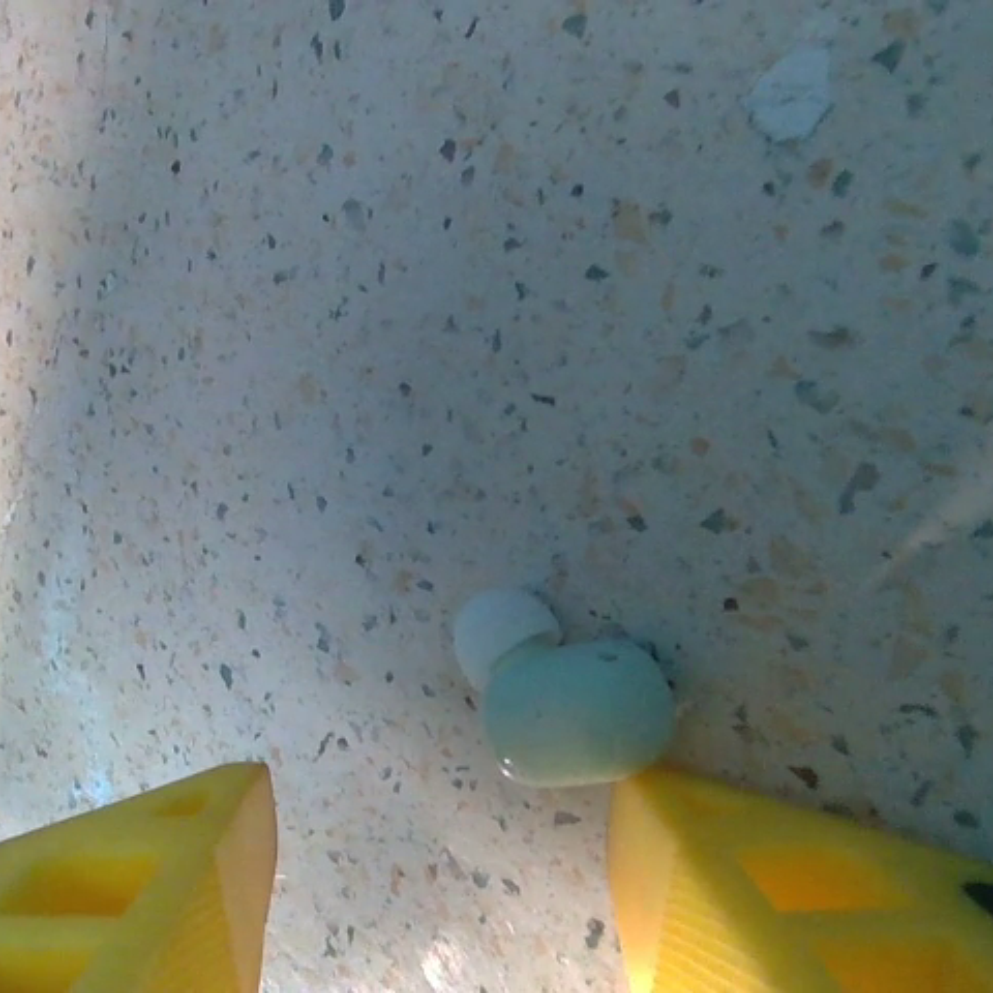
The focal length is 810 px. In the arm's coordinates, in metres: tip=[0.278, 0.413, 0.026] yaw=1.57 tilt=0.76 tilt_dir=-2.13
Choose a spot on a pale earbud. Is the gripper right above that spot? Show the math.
Pale earbud: at (578, 710)
Going straight down, the gripper lands at: (510, 768)
Offset right in the image ~ 0.016 m
Offset up in the image ~ 0.014 m
Image right, in the arm's axes = (cos(yaw), sin(yaw)) = (cos(1.57), sin(1.57)) = (0.001, 1.000)
Image up, in the arm's axes = (-sin(yaw), cos(yaw)) = (-1.000, 0.001)
Move = offset right * image right + offset up * image up = 0.016 * (0.001, 1.000) + 0.014 * (-1.000, 0.001) = (-0.014, 0.016) m
New position = tip + move = (0.278, 0.413) + (-0.014, 0.016) = (0.264, 0.429) m
Length of the move = sqrt((-0.014)**2 + 0.016**2) = 0.021 m
Lined up (within 0.02 m)? 0.021 >= 0.02, so no
